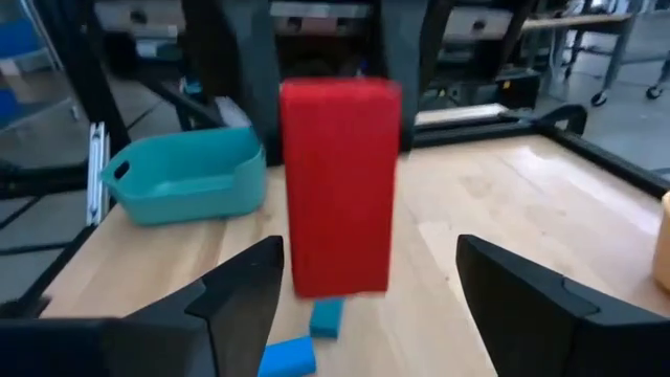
Is moving left what the blue block at (x=327, y=313) must do to come in line with the stationary gripper?
[A] No
[B] Yes
Answer:
A
Picture-wise, does getting the blue block at (x=327, y=313) to the red block at (x=340, y=113) require moving it down or up?
[A] down
[B] up
Answer:
B
What is the depth of the blue block at (x=327, y=313) relative to the red block at (x=340, y=113), as seen from the camera: closer or farther?
[A] closer
[B] farther
Answer:
B
